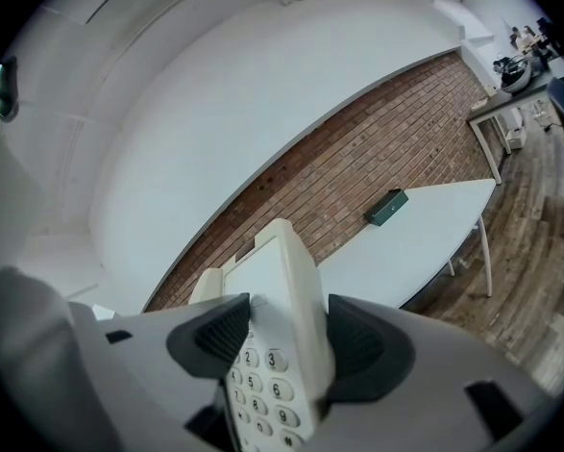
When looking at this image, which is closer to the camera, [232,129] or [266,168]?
[232,129]

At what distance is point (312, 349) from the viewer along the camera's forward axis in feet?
0.218

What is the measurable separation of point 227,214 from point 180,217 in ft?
1.088

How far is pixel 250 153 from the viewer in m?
0.767

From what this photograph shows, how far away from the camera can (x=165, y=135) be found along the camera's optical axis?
790 mm

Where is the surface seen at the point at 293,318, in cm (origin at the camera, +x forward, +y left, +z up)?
(7.8, -0.7, -5.6)

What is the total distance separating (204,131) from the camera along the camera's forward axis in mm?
765

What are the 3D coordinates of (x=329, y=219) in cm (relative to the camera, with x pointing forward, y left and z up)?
(89.7, -30.0, 4.0)

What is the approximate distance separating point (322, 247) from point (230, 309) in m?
0.905

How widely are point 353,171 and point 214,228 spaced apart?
1042 millimetres

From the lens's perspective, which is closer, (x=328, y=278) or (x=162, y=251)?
(x=328, y=278)

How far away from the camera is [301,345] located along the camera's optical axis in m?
0.068

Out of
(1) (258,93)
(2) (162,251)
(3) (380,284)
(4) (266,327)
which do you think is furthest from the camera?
(2) (162,251)

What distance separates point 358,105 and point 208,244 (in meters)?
1.513

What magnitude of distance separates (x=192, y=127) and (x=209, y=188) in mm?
451

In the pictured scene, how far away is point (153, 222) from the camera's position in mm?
923

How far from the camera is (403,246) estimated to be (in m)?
0.482

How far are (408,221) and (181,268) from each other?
65.99 inches

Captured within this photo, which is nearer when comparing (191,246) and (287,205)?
(287,205)

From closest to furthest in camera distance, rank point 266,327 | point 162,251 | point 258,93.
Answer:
point 266,327 < point 258,93 < point 162,251

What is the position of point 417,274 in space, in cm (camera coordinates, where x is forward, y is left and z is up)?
(34.4, -42.8, -15.5)

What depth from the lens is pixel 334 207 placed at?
88.1cm

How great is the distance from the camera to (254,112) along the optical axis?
722 millimetres
